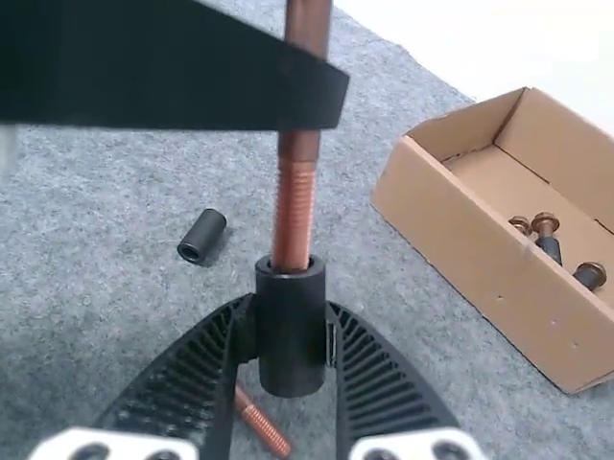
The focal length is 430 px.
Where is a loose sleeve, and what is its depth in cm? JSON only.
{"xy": [202, 237], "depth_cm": 26.7}
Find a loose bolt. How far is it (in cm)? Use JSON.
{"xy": [261, 420], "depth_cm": 21.6}
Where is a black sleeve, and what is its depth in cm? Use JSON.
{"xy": [289, 359], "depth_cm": 12.2}
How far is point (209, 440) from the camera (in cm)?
8.0
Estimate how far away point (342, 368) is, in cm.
10.0
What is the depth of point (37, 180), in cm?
28.5
